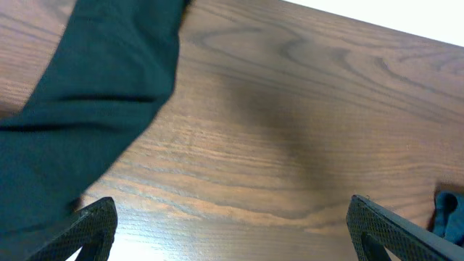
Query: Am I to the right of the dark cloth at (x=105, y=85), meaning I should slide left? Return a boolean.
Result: true
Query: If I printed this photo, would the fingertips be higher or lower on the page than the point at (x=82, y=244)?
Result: higher
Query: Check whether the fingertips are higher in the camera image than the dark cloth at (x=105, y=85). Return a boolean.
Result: false
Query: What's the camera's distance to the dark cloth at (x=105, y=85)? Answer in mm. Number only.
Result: 306
